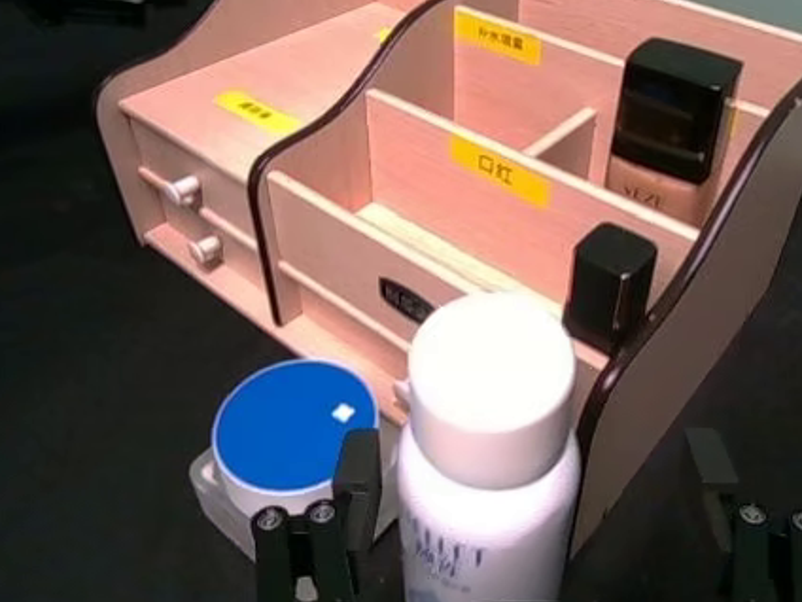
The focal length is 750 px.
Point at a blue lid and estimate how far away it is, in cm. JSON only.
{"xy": [280, 428], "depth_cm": 24.2}
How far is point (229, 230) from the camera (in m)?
0.34
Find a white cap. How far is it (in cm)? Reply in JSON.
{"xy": [490, 356], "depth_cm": 15.5}
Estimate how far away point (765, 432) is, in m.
0.31
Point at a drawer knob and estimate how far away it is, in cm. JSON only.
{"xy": [209, 248], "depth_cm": 35.7}
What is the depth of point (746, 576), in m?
0.12
